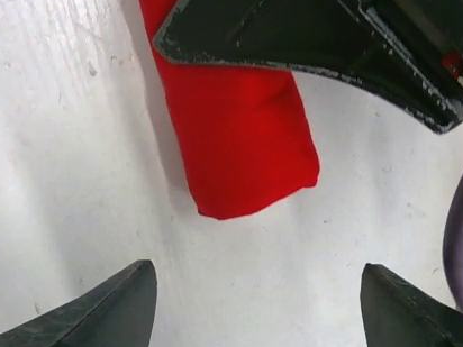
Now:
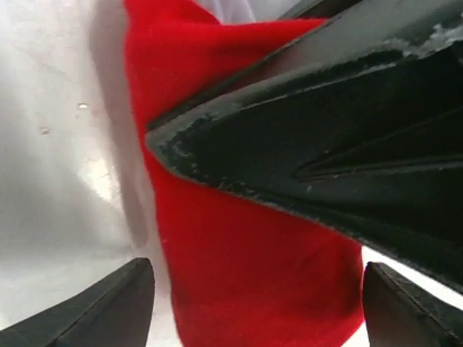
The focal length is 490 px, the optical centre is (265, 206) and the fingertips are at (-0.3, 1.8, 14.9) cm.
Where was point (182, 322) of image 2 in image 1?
[193, 183]
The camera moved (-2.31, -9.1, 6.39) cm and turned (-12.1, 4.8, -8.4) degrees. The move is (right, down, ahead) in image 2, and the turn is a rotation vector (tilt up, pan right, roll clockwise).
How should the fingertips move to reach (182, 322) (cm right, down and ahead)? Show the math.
Match in image 1: (193, 183)
Lens distortion: small
Corrected for the turn = (193, 183) rotated by (12.1, -4.8, 8.4) degrees = (159, 62)
Parallax in y = 62 - 322 = -260 px
Pixels from centre = 62 - 206 = -144 px
Depth = (focal length * move down - pixels from centre * move ahead) / parallax = (490 * (-9.1) - (-144) * 6.39) / (-260) = (-4459 - (-920.16)) / (-260) = -3538.84 / (-260) = 13.6 cm
Right of the camera = (x - centre x) * depth / focal length = (182 - 265) * 13.6 / 490 = -2.3 cm
Down from the camera = (y - centre y) * depth / focal length = (322 - 206) * 13.6 / 490 = 3.2 cm
From the fingertips = (right, down, depth) - fingertips = (-2.3, 3.2, 13.6) - (-0.3, 1.8, 14.9) = (-2.0, 1.4, -1.3) cm
If I closed now, would that point be between the fingertips? maybe
